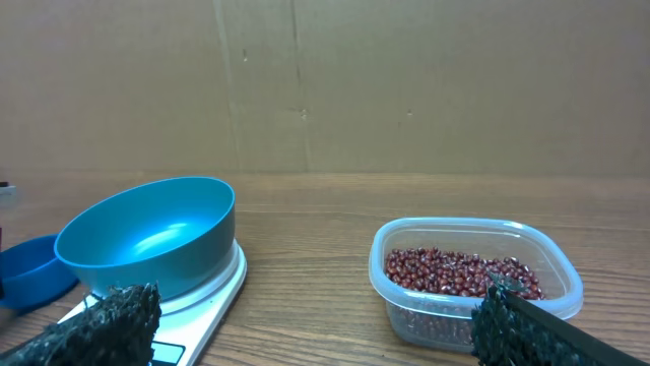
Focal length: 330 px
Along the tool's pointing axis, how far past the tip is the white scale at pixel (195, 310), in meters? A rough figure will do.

about 0.16 m

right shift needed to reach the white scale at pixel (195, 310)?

no

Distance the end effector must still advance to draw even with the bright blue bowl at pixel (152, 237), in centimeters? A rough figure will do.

about 26 cm

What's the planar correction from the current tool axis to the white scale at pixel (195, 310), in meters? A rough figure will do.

left by 0.12 m, down by 0.17 m

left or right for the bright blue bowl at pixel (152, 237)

left

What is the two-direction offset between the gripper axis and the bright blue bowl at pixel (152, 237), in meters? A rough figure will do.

left by 0.21 m, down by 0.15 m

